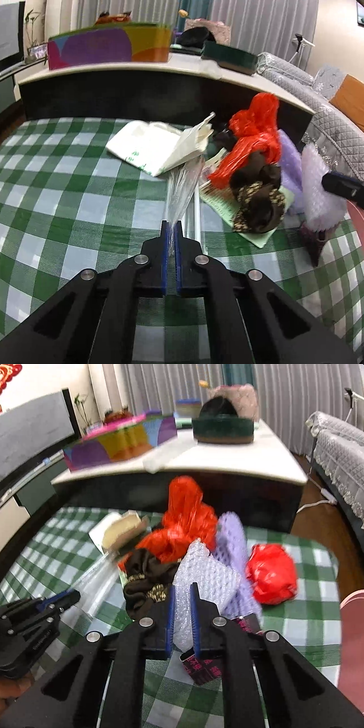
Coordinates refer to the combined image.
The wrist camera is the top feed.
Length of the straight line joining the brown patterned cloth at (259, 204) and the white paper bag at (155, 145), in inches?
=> around 6 in
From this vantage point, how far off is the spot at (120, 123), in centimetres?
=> around 26 cm
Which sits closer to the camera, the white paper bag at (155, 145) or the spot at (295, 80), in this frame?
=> the white paper bag at (155, 145)
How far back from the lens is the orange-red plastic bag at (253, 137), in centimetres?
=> around 19 cm
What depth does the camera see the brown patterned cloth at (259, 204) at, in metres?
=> around 0.15 m
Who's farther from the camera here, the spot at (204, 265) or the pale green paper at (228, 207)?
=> the pale green paper at (228, 207)
